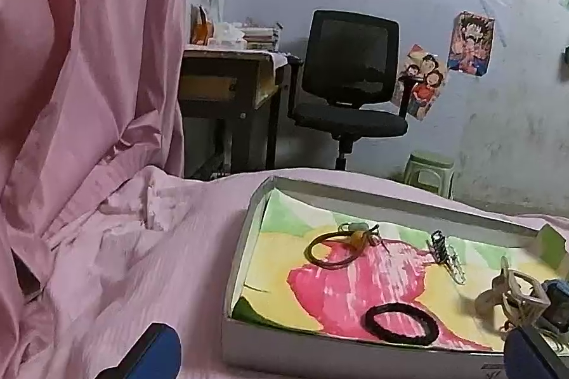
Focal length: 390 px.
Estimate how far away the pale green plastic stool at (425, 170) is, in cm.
203.9
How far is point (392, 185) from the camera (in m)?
0.629
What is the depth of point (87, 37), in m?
0.547
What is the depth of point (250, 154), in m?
1.005
